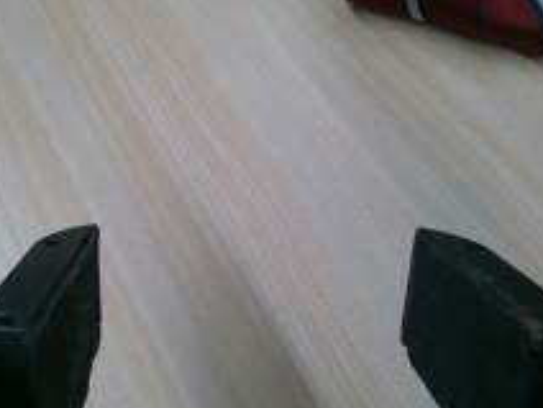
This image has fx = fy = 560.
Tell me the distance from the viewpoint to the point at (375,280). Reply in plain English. Around 6.4 in.
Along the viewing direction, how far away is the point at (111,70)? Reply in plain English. The point at (111,70) sits about 7.3 in away.
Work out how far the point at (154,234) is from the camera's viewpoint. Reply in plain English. That's 6.5 in.
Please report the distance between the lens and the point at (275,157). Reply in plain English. 6.9 in, roughly.
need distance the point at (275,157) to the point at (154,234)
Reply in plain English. approx 1.7 in
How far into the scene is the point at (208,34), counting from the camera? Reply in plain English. The point at (208,34) sits about 7.5 in away.
